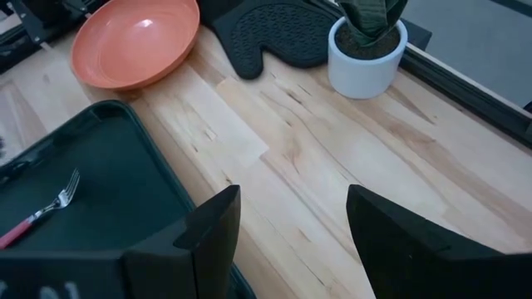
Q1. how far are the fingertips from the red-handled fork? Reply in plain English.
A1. Looks like 16.9 inches.

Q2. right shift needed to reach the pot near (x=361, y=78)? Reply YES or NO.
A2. YES.

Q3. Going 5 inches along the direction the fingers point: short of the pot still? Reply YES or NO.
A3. YES.

